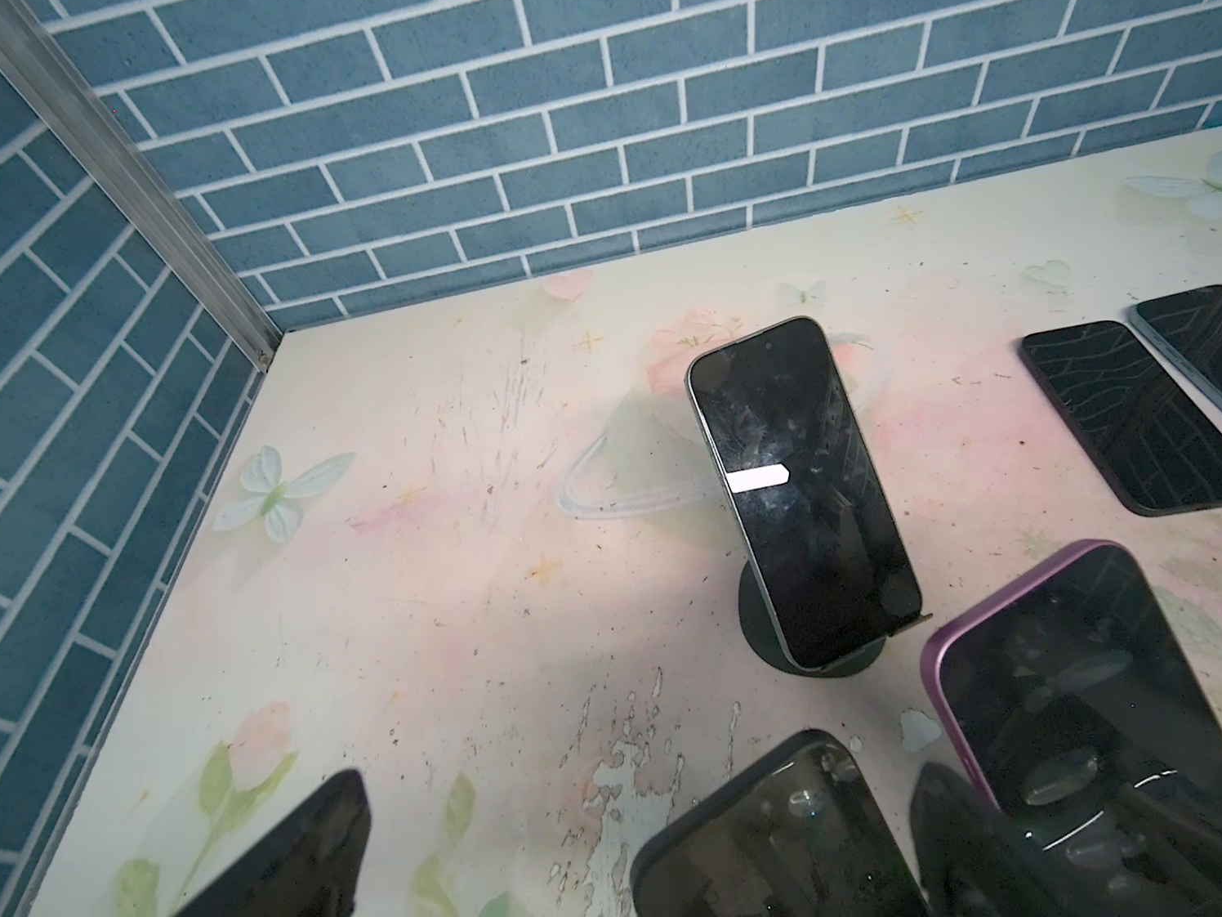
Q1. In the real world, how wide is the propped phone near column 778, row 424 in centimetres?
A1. 7.0 cm

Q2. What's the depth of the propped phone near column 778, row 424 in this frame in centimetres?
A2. 25.9 cm

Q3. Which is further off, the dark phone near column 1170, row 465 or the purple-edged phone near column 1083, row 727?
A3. The dark phone

